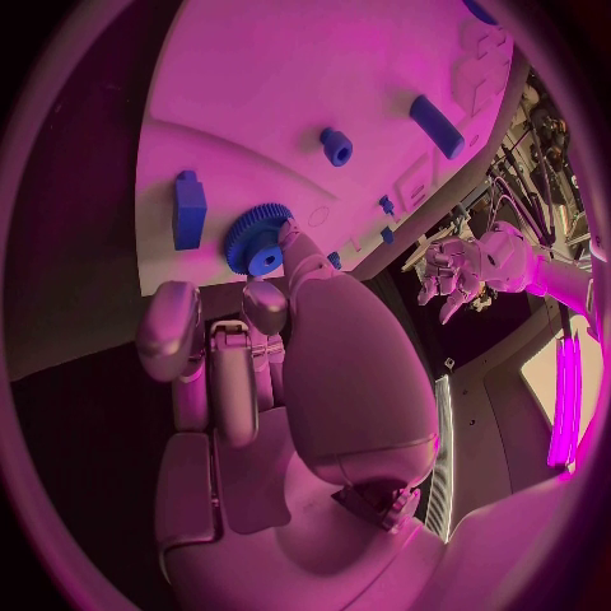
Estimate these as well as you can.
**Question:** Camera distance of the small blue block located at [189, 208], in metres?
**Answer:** 0.06 m

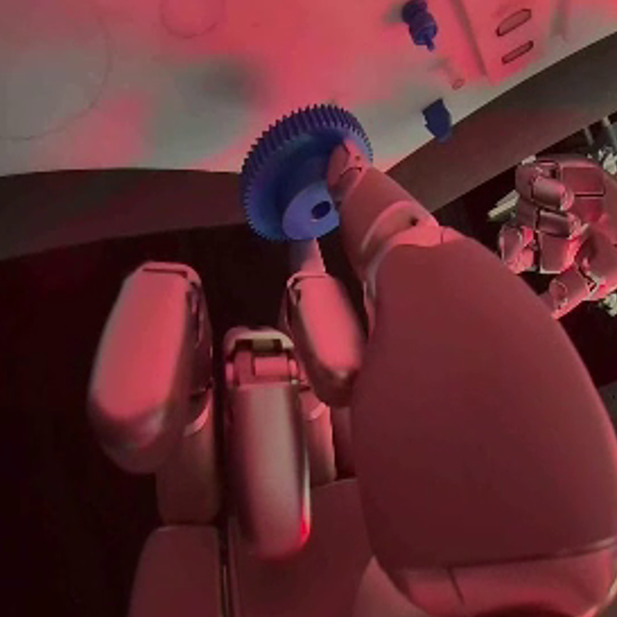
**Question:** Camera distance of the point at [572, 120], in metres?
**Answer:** 0.33 m

